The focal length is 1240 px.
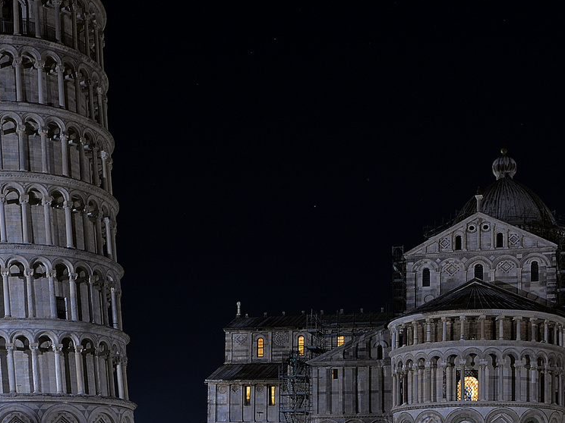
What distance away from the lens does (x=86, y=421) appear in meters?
65.7

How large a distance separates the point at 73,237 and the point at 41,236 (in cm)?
189

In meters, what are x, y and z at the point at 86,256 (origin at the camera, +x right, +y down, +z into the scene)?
(-10.73, 2.47, 68.06)

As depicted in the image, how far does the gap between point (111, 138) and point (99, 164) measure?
7.28ft

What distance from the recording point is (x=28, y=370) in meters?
65.0

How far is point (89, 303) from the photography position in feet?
226

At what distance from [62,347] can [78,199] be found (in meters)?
8.44

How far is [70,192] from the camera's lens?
224ft

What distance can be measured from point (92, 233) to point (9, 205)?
5390 millimetres

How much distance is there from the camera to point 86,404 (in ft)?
216

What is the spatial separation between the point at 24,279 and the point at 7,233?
2659mm

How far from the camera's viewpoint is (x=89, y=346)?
221ft

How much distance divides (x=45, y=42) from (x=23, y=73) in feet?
7.06

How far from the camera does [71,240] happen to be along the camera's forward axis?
67.8m

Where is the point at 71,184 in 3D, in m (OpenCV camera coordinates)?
(-11.61, -1.49, 68.22)

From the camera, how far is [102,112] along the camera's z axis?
73143 mm

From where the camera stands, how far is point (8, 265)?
65.8 metres

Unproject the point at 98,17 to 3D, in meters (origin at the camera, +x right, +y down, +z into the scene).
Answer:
(-11.15, -11.79, 74.83)
